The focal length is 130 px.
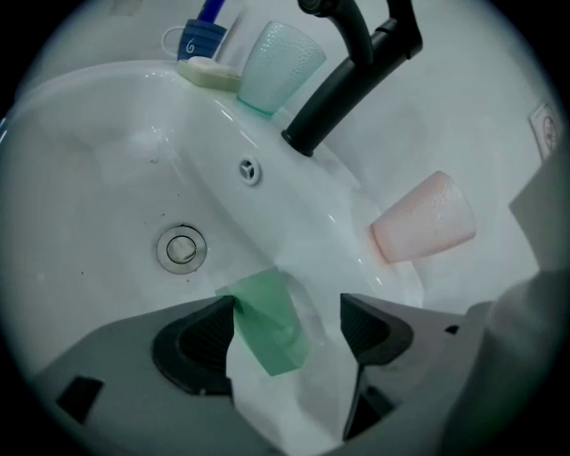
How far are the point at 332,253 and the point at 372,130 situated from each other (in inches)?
7.60

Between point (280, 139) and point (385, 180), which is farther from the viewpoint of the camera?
point (385, 180)

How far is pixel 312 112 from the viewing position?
0.109 m

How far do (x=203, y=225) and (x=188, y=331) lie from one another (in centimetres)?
15.5

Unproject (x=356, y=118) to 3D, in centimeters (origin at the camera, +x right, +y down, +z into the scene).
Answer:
(10.7, -16.8, 15.6)

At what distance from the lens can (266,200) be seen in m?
0.131

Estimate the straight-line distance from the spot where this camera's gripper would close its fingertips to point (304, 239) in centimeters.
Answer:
4.7

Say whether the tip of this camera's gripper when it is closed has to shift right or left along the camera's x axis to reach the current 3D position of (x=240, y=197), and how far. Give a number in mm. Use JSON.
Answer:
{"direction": "left", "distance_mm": 61}

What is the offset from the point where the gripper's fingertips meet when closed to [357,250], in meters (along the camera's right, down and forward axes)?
(0.056, -0.033, 0.002)

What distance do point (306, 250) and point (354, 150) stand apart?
17.7cm

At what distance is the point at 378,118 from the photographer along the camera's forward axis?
14.0 cm

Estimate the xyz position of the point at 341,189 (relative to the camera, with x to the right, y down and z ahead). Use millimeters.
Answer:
(64, -46, 146)

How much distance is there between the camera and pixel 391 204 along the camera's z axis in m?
0.183

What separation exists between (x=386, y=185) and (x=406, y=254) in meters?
0.122

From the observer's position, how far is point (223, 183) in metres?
0.150

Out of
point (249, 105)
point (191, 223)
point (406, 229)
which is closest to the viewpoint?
point (406, 229)

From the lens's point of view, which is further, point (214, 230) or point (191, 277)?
point (214, 230)

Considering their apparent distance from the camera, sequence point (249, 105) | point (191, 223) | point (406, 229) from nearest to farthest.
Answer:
1. point (406, 229)
2. point (249, 105)
3. point (191, 223)

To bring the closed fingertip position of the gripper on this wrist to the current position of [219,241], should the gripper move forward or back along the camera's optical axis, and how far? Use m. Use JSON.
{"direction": "forward", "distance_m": 0.059}

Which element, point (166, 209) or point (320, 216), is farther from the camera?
point (166, 209)

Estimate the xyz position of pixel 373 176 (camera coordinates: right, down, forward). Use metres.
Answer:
(0.137, -0.081, 0.183)

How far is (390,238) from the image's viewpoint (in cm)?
11.5

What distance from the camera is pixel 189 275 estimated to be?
0.139m

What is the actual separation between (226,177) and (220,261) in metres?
0.105

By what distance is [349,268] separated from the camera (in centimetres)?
11.4

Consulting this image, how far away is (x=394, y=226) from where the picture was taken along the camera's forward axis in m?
0.111

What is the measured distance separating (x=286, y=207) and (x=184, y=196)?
0.503ft
